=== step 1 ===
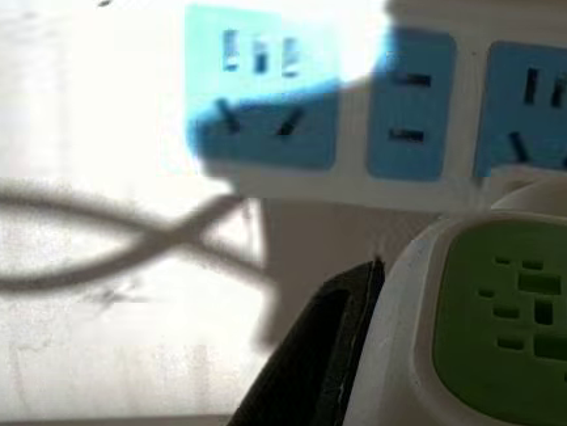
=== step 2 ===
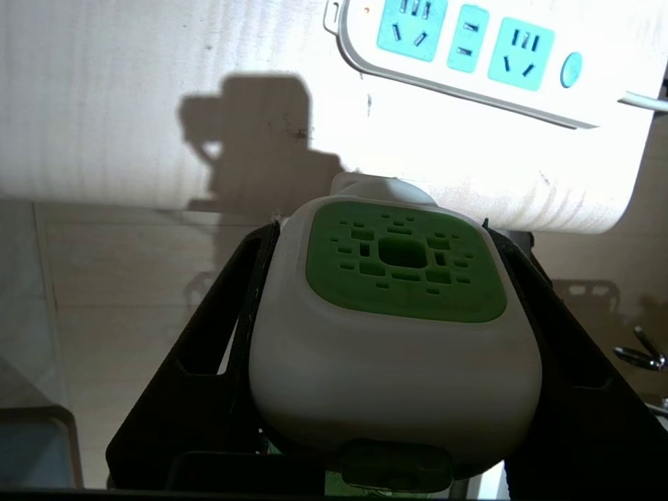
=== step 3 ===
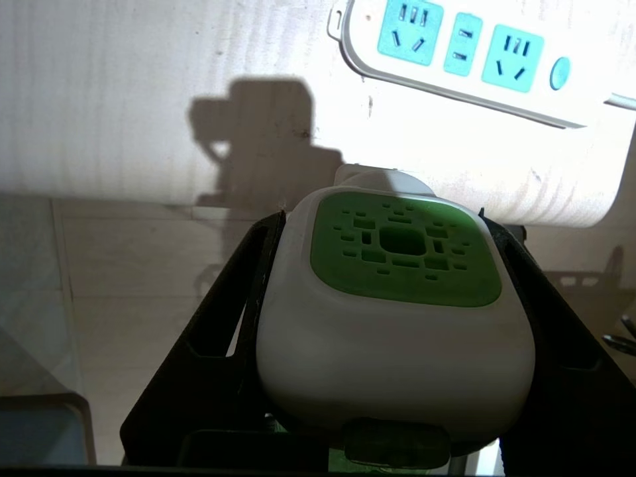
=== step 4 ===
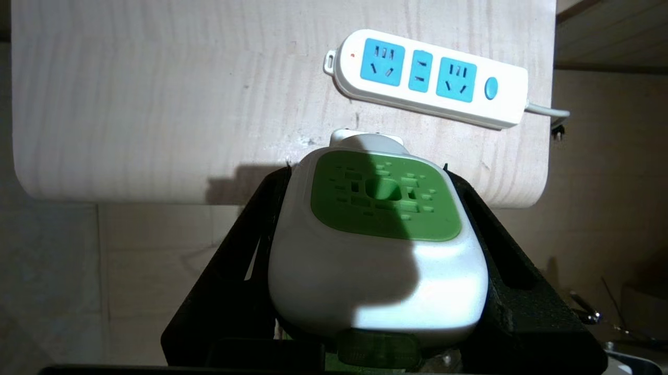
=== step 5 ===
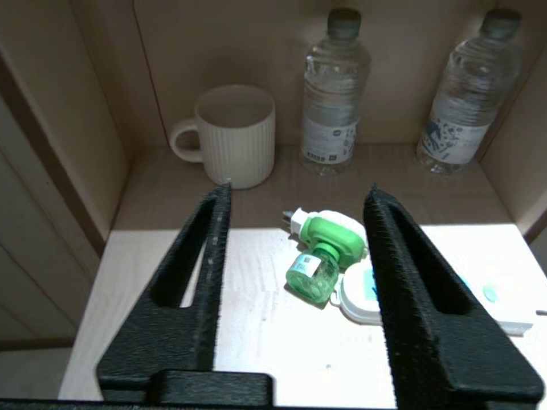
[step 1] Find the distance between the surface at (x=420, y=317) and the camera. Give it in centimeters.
Estimated at 8.2 centimeters.
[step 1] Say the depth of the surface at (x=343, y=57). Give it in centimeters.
About 19.0 centimeters from the camera.
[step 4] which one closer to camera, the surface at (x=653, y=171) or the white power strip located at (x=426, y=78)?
The white power strip located at (x=426, y=78), I think.
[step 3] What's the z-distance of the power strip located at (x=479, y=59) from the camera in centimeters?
It's roughly 24.6 centimeters from the lens.
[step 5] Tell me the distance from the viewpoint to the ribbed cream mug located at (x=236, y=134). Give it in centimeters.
The ribbed cream mug located at (x=236, y=134) sits about 39.0 centimeters away.
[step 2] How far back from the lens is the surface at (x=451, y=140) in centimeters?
About 28.6 centimeters.
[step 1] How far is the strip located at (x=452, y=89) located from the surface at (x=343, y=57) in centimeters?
Somewhere around 2.4 centimeters.
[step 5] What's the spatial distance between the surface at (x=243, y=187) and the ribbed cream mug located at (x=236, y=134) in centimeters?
Around 7.7 centimeters, point to point.
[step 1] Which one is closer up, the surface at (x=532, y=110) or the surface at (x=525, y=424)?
The surface at (x=525, y=424), by the look of it.
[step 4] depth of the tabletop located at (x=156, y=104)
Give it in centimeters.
Roughly 26.8 centimeters.
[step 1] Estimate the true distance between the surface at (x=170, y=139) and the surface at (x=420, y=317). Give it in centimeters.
Straight line: 12.7 centimeters.
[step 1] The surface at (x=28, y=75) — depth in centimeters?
Roughly 23.4 centimeters.
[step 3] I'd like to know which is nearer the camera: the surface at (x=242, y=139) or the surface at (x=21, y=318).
Pretty sure it's the surface at (x=242, y=139).
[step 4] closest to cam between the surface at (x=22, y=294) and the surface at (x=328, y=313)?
It looks like the surface at (x=328, y=313) is nearer.
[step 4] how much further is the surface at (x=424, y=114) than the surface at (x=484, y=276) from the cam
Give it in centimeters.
Looks like 23.5 centimeters.
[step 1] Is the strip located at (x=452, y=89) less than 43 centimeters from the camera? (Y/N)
Y.
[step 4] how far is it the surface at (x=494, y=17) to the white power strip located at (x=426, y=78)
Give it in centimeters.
Estimated: 11.6 centimeters.
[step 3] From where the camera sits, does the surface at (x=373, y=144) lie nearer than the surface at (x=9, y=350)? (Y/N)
Y.
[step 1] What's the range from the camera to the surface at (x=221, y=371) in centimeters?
Looks like 25.6 centimeters.
